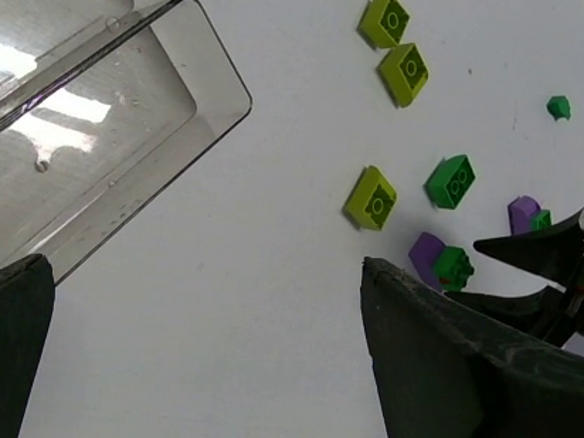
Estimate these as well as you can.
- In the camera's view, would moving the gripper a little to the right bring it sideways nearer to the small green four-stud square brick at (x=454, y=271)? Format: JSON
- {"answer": "yes"}
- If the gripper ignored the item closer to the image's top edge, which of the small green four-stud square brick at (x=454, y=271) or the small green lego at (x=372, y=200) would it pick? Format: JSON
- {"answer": "the small green four-stud square brick"}
